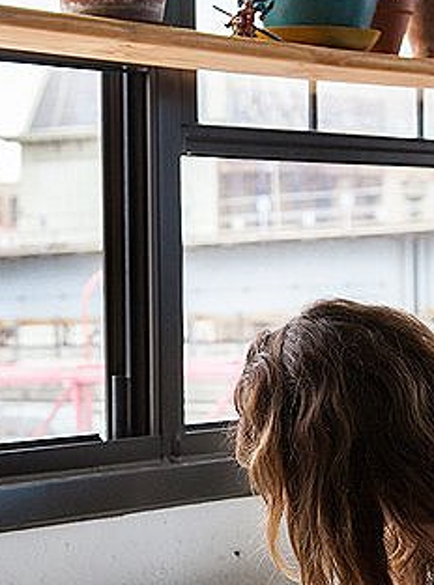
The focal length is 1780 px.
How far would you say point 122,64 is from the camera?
2.82 meters

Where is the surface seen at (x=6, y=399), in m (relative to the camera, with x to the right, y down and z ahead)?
(-0.35, 0.18, 2.91)

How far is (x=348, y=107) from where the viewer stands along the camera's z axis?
3.34 meters

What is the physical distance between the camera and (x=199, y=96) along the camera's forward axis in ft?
9.79

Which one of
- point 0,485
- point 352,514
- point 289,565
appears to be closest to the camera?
point 352,514

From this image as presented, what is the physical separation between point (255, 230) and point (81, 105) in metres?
0.60

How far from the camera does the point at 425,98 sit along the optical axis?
350cm

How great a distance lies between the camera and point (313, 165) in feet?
11.0

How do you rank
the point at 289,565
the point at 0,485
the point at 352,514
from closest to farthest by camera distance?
the point at 352,514 → the point at 0,485 → the point at 289,565

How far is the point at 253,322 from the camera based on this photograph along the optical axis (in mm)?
3306

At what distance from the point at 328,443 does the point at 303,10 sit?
3.23ft

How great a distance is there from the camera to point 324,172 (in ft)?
11.3

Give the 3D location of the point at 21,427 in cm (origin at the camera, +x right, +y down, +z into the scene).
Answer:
(-31, 21, 278)

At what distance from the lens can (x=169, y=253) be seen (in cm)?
287

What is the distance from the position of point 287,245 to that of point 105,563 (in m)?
0.93

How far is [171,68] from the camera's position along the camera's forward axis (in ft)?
9.26

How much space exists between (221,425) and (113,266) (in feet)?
1.18

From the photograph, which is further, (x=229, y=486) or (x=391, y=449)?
(x=229, y=486)

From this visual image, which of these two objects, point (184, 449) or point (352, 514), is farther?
point (184, 449)

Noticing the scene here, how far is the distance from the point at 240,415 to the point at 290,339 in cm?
11

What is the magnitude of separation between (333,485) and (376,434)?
0.23 feet

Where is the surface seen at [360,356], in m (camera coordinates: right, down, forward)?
(0.16, 0.07, 1.95)
